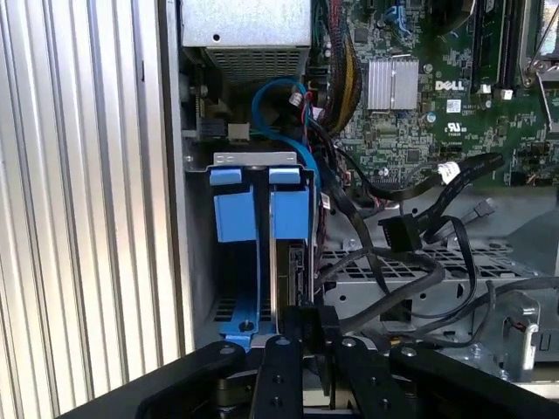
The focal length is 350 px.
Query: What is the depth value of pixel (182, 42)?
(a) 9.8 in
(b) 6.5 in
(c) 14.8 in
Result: b
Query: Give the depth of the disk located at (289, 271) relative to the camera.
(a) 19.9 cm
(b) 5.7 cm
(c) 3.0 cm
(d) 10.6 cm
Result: a
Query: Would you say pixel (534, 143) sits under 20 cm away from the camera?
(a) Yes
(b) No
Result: b
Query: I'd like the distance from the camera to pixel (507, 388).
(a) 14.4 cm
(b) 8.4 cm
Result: b
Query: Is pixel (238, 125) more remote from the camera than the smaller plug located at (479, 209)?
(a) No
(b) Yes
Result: a
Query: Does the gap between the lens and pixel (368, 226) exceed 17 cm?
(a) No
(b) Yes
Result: b
